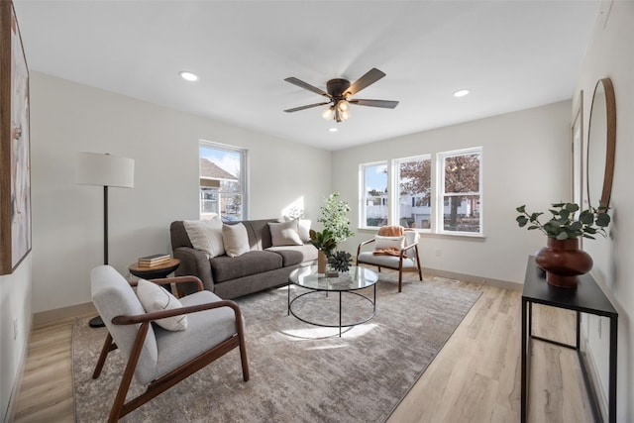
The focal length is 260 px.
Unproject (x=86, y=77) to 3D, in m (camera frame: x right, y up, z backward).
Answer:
(-2.31, 1.34, -2.60)

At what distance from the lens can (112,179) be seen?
2.43 metres

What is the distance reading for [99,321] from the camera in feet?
8.18

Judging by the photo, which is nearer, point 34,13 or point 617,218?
point 617,218

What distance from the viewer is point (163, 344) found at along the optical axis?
1.42 meters

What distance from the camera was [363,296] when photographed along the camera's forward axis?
320 cm

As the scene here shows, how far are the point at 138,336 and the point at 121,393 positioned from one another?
0.90ft

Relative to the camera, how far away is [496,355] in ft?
6.51

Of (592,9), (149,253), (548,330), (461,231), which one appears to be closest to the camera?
(592,9)

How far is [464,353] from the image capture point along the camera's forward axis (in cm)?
203

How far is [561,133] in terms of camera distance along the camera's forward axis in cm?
320

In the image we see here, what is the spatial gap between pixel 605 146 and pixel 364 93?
2.03 m

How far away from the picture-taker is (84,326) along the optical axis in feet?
8.05

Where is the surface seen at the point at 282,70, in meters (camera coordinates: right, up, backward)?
(-0.32, 1.31, -2.40)

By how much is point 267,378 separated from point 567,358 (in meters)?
2.23

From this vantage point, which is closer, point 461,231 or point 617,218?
point 617,218

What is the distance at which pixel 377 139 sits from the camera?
4844mm

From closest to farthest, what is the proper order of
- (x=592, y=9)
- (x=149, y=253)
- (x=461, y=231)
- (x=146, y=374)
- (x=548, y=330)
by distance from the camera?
(x=146, y=374) < (x=592, y=9) < (x=548, y=330) < (x=149, y=253) < (x=461, y=231)

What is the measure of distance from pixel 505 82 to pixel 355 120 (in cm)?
180

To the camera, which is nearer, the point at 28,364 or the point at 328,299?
the point at 28,364

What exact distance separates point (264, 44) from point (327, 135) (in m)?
2.62

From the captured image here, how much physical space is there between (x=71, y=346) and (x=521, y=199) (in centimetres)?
511

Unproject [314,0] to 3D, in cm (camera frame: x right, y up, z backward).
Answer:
(-2, 131, -161)
